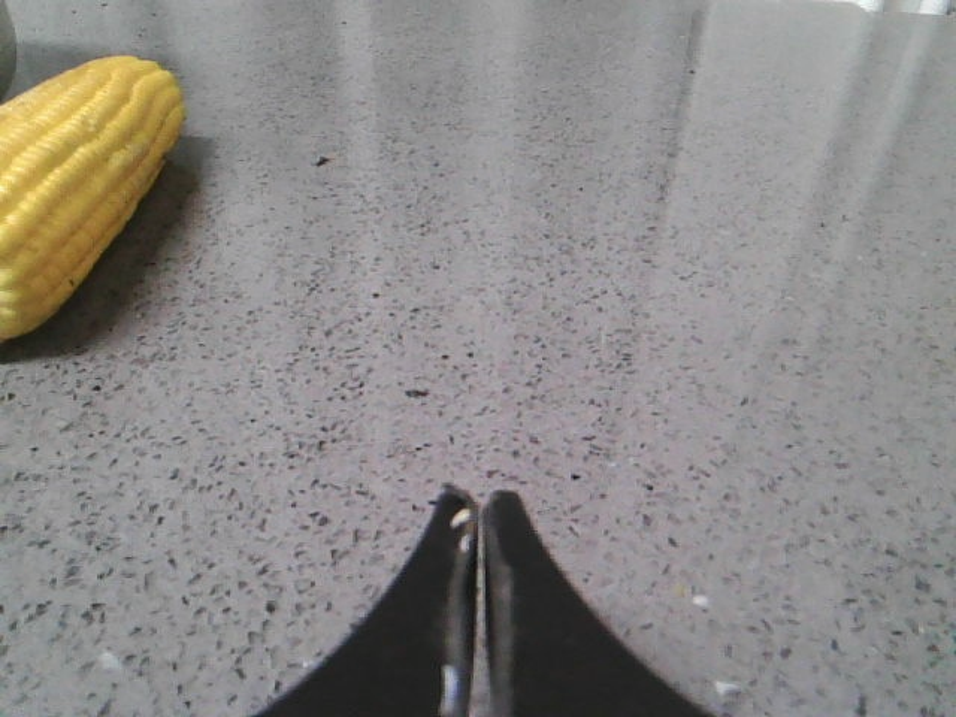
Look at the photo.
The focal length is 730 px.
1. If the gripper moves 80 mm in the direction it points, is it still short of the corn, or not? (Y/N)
Y
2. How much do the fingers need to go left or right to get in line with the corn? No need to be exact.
It comes to 123 mm left.
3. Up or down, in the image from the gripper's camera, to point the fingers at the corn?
Go up to aim at the corn.
